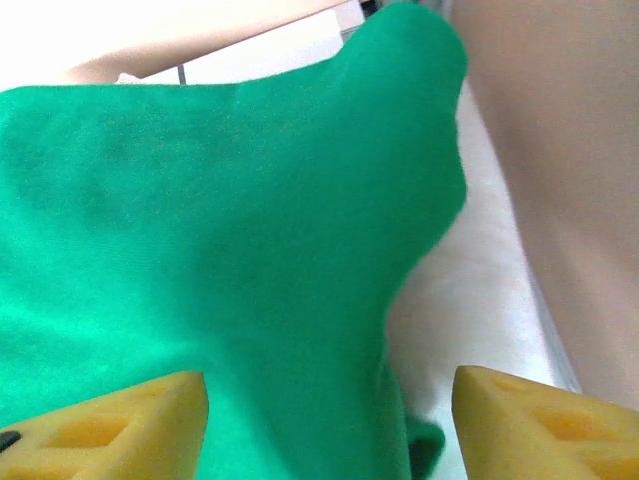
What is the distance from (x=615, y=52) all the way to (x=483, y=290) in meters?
0.087

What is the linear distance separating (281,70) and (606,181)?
0.161 metres

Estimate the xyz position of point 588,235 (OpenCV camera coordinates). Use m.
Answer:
(0.083, -0.003, 0.120)

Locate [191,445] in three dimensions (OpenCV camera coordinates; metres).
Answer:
(-0.028, 0.044, 0.085)

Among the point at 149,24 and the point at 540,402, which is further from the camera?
the point at 149,24

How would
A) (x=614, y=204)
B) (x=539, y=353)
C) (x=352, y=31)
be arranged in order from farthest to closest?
1. (x=352, y=31)
2. (x=539, y=353)
3. (x=614, y=204)

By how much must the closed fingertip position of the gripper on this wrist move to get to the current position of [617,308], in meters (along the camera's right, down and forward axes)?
(0.085, -0.016, 0.020)

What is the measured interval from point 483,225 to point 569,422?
101 millimetres

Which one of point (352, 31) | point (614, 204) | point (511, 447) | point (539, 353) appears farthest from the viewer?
point (352, 31)

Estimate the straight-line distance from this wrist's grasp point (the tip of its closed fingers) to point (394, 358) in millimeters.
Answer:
59

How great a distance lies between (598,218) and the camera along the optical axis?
11.6 cm

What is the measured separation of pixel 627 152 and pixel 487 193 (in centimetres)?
6.2

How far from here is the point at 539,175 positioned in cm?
14.0

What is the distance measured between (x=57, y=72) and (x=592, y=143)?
0.917ft

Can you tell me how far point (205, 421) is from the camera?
0.095m

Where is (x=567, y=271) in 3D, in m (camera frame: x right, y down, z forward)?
(0.084, 0.009, 0.132)

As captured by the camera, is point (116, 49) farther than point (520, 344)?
Yes

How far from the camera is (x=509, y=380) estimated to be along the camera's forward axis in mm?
81

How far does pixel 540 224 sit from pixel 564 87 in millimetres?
47

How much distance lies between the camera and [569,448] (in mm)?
58

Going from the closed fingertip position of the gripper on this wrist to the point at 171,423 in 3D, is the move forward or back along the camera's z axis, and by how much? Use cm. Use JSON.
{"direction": "back", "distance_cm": 1.8}

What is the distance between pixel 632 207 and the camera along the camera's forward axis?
0.341 feet

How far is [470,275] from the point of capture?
0.158 m

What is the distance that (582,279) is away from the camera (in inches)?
4.94

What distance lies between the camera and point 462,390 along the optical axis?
0.284 ft

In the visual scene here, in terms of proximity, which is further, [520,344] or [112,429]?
[520,344]

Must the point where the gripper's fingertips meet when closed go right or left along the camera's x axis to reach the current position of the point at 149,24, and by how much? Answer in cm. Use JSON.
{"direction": "left", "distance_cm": 9.9}
